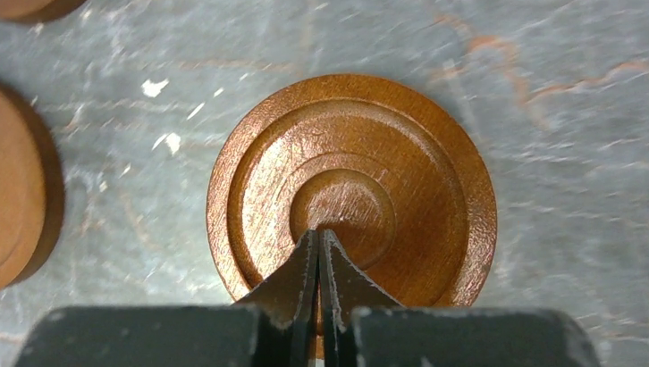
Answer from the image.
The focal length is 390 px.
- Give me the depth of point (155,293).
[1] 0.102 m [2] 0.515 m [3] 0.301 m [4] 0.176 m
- 4
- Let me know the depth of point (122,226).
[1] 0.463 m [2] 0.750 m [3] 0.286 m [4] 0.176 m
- 4
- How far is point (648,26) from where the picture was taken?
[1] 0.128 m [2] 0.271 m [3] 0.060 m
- 1
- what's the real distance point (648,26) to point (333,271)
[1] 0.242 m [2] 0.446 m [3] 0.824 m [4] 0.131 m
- 4
